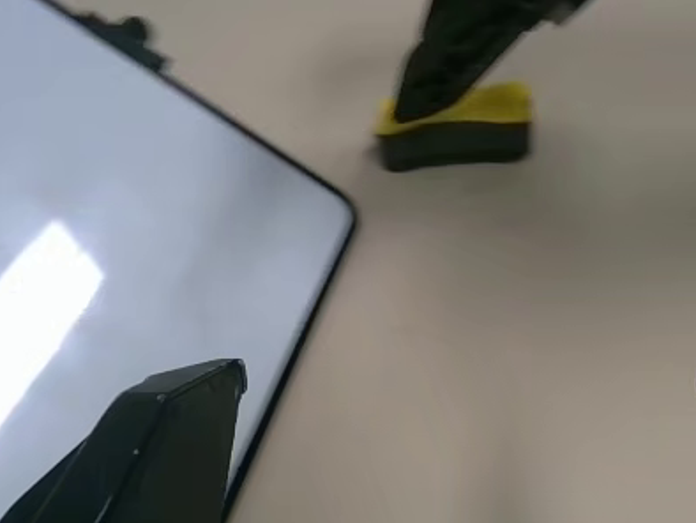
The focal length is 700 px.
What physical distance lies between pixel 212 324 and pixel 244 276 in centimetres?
2.6

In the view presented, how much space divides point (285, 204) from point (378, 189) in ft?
0.182

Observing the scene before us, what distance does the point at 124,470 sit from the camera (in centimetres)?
6.5

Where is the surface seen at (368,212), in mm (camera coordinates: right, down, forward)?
(10, -23, 337)

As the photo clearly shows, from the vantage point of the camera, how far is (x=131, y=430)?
2.77 inches

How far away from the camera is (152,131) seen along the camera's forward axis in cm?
29.0

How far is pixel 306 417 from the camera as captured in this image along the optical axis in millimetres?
256

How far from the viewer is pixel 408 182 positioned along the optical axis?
1.144 feet

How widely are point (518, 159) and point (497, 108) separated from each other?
0.097 ft

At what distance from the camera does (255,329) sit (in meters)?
0.278

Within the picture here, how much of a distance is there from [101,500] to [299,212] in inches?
10.15

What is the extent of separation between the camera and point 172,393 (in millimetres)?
77

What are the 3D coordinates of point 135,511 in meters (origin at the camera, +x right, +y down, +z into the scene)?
(-0.020, 0.023, 0.065)

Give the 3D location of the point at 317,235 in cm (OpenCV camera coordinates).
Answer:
(-1.3, -1.1, 31.6)

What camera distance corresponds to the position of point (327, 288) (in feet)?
0.998

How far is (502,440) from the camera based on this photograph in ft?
0.766
